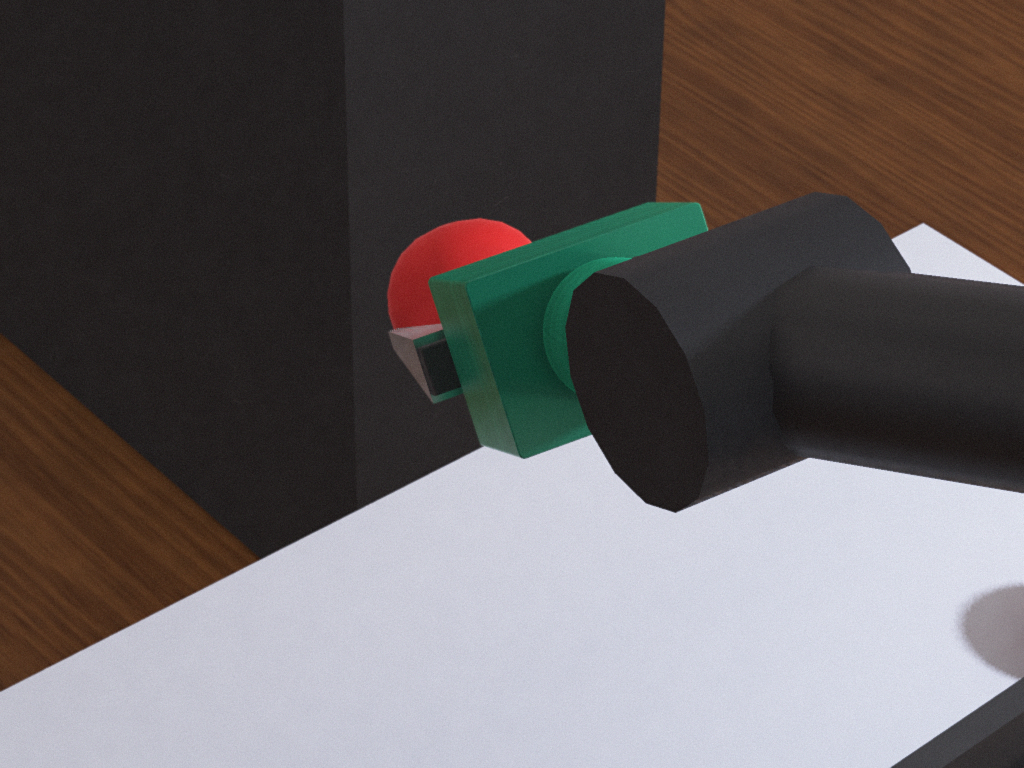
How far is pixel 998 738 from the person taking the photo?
3.692 feet

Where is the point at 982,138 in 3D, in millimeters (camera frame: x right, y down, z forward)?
(474, -247, 3032)

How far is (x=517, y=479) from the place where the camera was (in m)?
1.35

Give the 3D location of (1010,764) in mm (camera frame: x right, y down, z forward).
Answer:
(189, 144, 1143)

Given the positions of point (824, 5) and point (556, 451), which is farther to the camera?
point (824, 5)

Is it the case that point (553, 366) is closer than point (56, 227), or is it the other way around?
point (553, 366)

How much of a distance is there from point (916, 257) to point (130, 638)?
18.06 inches

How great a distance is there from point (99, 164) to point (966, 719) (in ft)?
4.77

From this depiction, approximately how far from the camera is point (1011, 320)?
0.73 meters

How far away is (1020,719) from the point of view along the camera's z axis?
113.0cm

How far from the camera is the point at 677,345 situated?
0.76 meters

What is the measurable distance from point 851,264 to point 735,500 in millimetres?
565

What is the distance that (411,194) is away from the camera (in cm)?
219.9

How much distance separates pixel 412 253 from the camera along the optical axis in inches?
42.46

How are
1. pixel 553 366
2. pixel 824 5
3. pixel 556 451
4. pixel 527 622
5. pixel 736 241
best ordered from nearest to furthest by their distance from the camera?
pixel 736 241 < pixel 553 366 < pixel 527 622 < pixel 556 451 < pixel 824 5

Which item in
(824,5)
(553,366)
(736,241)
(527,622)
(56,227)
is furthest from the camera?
(824,5)

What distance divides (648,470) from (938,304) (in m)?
0.10

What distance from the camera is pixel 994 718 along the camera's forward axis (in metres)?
1.13

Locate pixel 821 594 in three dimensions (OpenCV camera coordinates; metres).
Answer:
(0.133, 0.090, 1.293)

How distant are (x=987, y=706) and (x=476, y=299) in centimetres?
32.3

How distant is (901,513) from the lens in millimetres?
1336

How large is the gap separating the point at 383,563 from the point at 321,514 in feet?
3.56

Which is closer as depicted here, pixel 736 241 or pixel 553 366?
pixel 736 241
